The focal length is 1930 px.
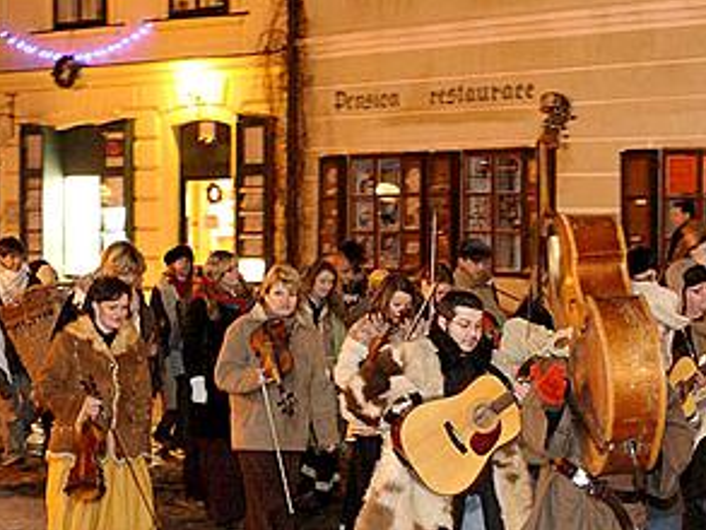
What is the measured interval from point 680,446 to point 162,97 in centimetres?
1692

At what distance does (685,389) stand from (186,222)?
1588 cm

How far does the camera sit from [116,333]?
8827 mm

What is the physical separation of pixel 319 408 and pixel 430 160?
11.2 m

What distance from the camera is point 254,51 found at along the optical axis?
74.3ft

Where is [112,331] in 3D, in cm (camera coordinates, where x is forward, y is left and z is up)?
(881, 108, -30)

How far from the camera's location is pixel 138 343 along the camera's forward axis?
8.90 meters

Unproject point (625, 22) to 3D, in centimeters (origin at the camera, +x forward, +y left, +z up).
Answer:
(1877, -266, 236)

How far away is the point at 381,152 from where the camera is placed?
21.3 metres

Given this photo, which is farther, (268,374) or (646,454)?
(268,374)

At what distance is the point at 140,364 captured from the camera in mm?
8823

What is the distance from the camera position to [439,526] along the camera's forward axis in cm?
761

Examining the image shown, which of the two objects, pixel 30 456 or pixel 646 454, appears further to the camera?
pixel 30 456

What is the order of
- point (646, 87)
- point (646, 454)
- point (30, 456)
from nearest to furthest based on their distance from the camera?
1. point (646, 454)
2. point (30, 456)
3. point (646, 87)

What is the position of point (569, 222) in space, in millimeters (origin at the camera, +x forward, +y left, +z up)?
(6733, -759, 148)

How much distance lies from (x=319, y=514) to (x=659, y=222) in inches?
278

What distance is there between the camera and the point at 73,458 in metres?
8.67

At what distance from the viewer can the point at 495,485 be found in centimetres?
753

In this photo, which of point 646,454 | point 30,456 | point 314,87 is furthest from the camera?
point 314,87

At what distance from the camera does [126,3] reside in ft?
79.8

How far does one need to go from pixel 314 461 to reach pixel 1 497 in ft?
7.06

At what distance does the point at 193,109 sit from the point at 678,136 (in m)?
7.13

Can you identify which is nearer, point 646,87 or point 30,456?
point 30,456
